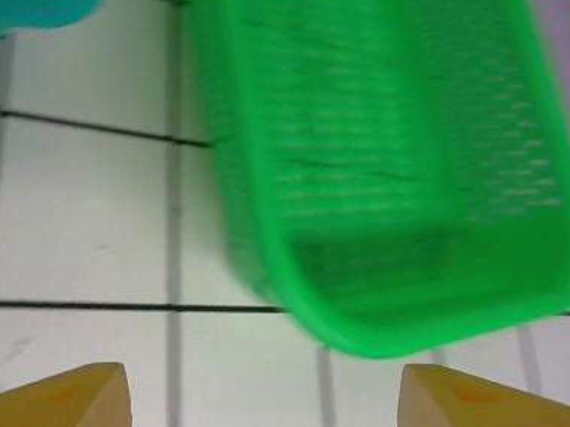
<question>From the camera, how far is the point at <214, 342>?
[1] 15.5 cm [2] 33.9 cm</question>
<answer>2</answer>
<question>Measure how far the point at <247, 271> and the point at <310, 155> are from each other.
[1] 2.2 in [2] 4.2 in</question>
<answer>2</answer>
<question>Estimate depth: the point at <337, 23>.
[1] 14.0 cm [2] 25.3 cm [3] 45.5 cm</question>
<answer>3</answer>
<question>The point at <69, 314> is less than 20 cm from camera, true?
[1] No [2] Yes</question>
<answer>1</answer>
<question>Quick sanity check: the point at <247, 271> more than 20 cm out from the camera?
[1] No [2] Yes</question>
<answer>2</answer>
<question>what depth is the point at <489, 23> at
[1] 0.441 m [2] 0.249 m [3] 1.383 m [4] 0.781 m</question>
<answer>1</answer>
